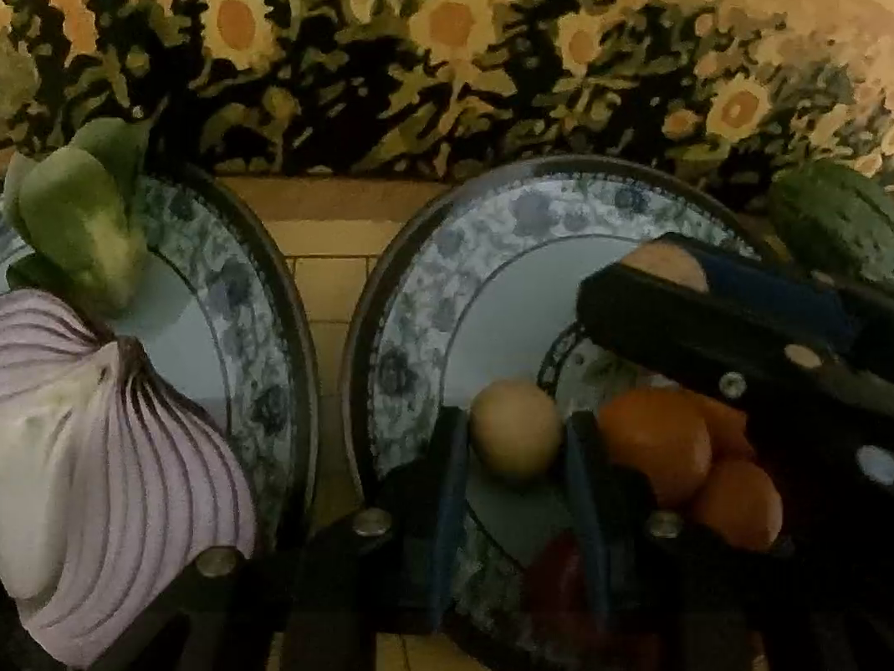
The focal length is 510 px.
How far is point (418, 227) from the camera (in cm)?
14.6
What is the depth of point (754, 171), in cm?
20.5
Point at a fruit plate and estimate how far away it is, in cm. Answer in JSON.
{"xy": [469, 301], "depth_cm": 15.5}
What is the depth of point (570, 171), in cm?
17.7
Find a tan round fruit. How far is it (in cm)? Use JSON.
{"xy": [515, 418], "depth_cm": 11.8}
